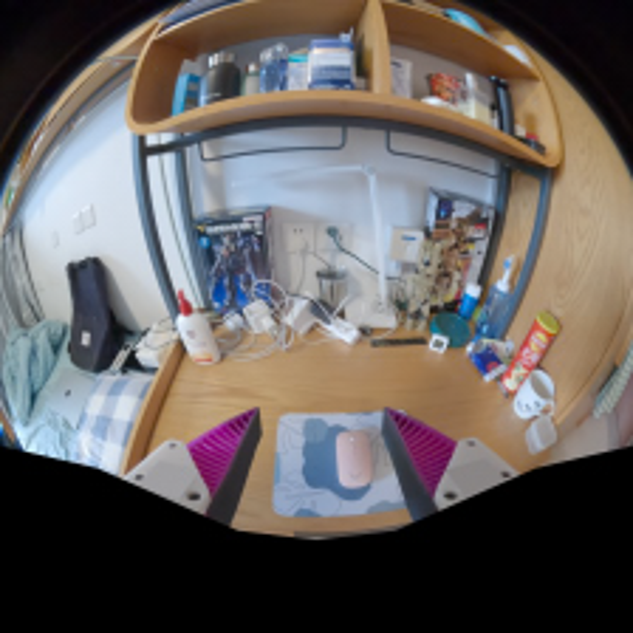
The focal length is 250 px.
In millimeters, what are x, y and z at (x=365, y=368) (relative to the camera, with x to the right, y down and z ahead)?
(114, 124, 565)

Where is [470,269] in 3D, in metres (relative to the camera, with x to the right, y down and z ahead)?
(0.448, -0.134, 0.614)

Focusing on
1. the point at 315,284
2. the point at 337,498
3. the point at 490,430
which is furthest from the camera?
the point at 315,284

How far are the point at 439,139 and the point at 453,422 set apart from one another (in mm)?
597

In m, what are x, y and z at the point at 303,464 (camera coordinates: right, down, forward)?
(-0.024, 0.266, 0.384)

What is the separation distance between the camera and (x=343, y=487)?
1.137ft

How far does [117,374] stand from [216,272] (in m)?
0.579

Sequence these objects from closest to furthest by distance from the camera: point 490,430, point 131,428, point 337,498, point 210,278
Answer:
point 337,498
point 490,430
point 131,428
point 210,278

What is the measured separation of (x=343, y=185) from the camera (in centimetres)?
56.8

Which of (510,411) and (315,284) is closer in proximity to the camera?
(510,411)

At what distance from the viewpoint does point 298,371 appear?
56.6 cm

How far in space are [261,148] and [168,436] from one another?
71.1 centimetres

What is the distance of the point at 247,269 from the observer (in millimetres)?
633

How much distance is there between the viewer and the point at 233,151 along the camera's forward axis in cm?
50.3

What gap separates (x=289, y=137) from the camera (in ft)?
1.599

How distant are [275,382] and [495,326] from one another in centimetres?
63.7

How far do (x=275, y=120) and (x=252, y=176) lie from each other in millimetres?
210

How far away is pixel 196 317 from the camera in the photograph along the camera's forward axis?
1.644 feet

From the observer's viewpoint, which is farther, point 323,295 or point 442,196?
point 323,295

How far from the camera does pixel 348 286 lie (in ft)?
2.445

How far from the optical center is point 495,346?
56.4 cm

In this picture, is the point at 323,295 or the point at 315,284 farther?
the point at 315,284

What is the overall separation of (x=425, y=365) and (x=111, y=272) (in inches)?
44.81
